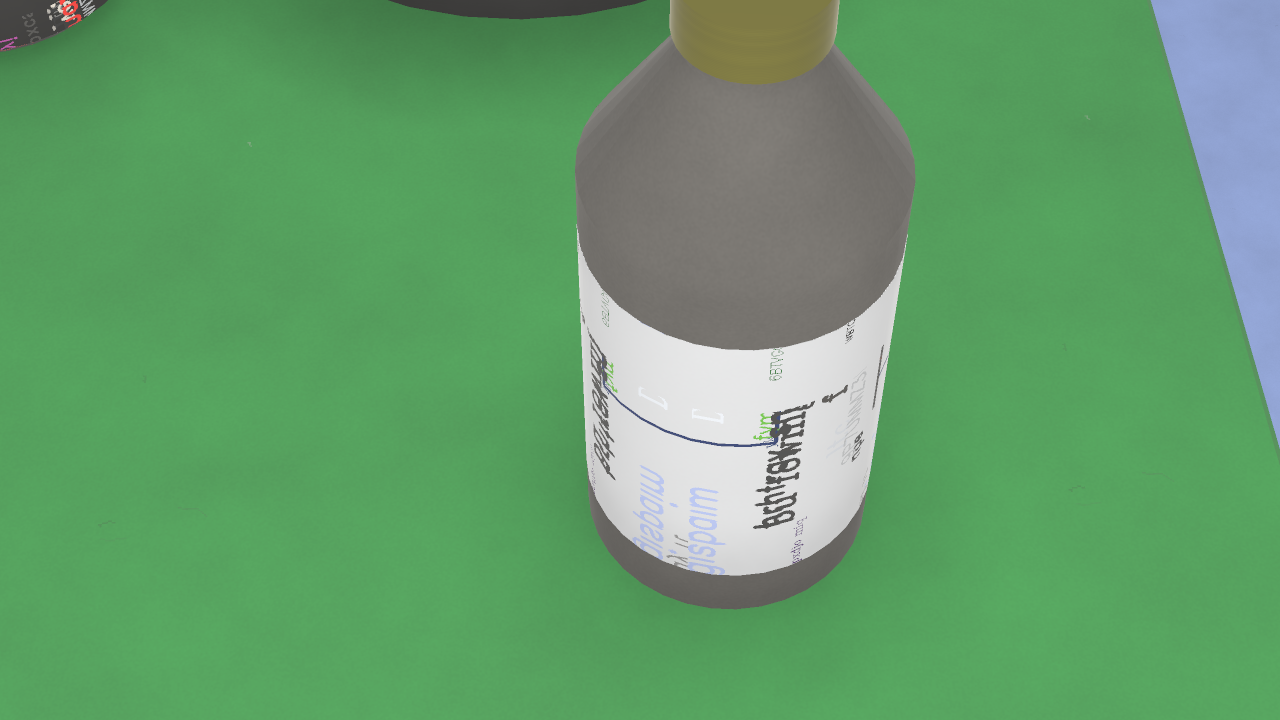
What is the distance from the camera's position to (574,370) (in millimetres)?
500

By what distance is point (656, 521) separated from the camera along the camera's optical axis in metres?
0.437

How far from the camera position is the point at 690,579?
1.476ft

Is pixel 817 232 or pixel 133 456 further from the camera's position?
pixel 133 456

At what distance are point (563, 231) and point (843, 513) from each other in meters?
0.125

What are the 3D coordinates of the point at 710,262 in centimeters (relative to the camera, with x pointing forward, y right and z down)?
(36.6, 1.3, -1.8)

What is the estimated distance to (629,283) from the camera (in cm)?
37.9

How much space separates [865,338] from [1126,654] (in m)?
0.111

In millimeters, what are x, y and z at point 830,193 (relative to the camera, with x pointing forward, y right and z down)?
(365, 35, -30)

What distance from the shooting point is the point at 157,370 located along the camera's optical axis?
500 mm

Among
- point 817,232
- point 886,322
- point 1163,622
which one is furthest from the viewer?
point 1163,622

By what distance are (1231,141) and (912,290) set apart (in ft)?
3.106

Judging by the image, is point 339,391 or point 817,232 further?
point 339,391

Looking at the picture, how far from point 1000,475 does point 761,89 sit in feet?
0.529

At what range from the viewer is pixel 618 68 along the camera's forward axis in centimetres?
56.5

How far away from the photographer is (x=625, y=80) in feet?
1.264

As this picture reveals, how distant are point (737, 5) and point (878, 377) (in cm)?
10.3

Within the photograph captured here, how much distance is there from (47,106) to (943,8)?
25.6cm

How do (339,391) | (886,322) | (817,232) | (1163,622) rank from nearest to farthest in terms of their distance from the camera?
(817,232)
(886,322)
(1163,622)
(339,391)

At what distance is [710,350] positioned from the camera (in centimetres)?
38.2

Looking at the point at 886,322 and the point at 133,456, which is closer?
the point at 886,322

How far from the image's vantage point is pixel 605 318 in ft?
1.299

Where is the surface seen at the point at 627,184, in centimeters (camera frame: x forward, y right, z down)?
(37.1, -0.2, -3.3)
